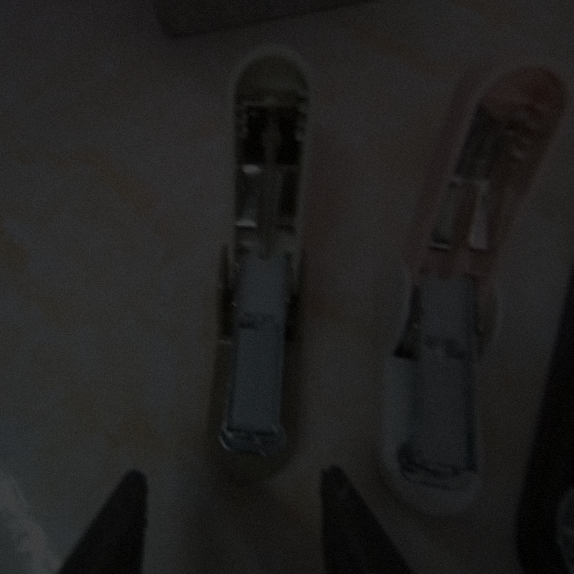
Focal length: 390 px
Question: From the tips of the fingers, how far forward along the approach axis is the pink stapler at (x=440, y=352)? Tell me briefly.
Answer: Approximately 29 millimetres.

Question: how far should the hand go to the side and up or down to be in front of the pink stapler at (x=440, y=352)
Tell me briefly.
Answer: 62 millimetres to the right and 15 millimetres up.

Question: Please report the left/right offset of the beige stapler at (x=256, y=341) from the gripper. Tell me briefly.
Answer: 9 millimetres to the right or so.

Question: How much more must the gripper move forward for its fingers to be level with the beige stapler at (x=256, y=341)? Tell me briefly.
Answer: 34 millimetres ahead.

